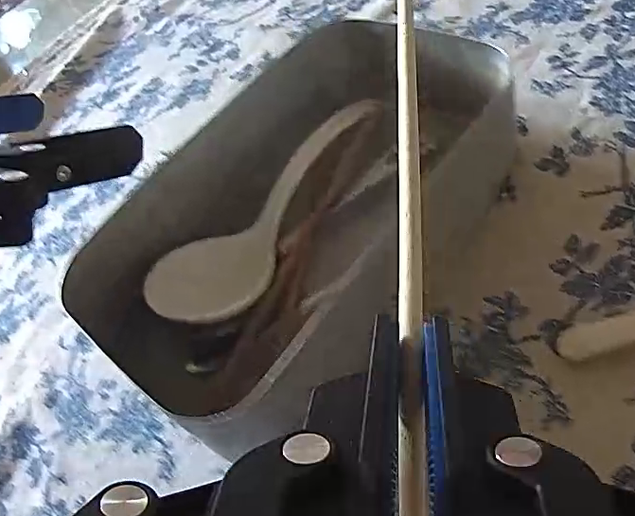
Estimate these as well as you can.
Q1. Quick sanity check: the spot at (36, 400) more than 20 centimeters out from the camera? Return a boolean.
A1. true

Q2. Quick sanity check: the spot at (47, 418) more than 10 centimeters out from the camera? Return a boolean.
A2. true

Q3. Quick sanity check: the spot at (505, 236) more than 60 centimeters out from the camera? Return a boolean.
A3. false

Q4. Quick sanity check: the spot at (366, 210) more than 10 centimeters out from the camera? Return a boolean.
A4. true

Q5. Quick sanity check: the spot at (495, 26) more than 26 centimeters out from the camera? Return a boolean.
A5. true

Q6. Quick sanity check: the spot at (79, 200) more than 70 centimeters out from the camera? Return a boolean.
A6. false

